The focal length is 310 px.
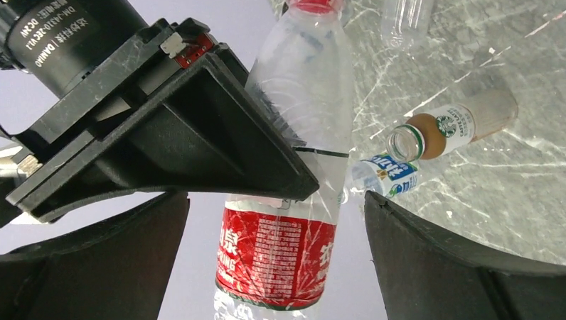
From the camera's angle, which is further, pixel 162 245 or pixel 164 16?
pixel 164 16

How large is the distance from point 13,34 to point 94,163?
6.5 cm

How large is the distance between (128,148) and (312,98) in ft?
0.294

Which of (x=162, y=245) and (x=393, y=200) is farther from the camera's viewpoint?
(x=393, y=200)

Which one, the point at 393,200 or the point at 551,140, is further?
the point at 393,200

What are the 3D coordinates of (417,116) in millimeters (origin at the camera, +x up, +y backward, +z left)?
(47, -328, -146)

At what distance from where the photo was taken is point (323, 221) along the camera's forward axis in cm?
15.9

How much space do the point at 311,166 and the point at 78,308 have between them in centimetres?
10.9

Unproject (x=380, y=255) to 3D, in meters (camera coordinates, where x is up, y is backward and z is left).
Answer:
(-0.040, -0.125, -0.040)

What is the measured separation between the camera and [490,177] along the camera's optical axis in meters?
0.415

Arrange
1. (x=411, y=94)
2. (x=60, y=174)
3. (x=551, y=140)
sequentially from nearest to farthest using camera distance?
1. (x=60, y=174)
2. (x=551, y=140)
3. (x=411, y=94)

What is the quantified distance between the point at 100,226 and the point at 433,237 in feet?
0.338

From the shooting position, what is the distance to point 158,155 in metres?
0.134

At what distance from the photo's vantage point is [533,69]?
33.2 centimetres

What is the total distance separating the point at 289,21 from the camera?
0.174 metres

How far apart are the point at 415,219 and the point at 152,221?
0.095 meters

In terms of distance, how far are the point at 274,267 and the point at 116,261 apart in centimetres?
8.2

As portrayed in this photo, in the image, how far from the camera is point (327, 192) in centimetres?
15.9

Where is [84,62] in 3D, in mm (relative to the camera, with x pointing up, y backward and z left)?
(42, -131, 84)

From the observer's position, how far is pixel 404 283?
10.0cm

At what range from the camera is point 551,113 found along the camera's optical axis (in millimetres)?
329

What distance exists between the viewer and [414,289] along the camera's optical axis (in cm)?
9.2

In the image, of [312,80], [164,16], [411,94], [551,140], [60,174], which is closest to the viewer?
[60,174]
